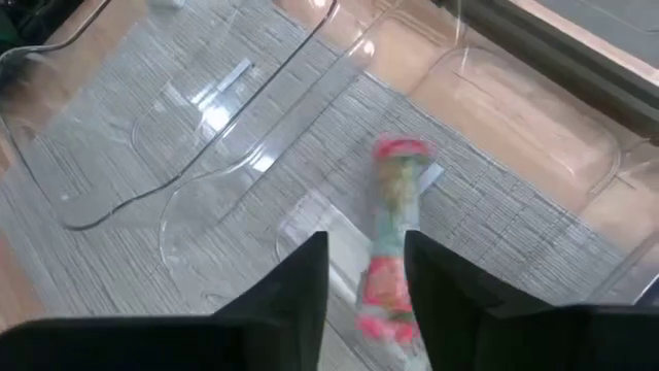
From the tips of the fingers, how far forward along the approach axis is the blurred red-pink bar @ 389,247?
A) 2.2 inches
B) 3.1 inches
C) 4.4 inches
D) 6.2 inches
C)

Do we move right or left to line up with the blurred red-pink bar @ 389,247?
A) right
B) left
A)

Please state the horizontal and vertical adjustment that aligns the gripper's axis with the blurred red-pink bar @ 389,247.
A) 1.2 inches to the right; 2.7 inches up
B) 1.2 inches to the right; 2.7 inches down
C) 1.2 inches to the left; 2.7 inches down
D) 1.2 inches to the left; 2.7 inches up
B)

